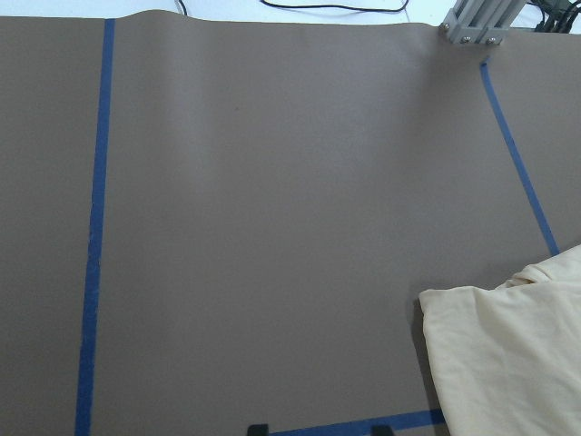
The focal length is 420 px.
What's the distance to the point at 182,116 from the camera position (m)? 0.391 meters
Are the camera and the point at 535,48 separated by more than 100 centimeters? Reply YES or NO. NO
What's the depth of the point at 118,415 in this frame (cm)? 28.2 centimeters
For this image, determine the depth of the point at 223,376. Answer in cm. 30.2 centimeters
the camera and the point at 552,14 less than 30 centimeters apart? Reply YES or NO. NO
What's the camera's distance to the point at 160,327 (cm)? 31.0 centimeters
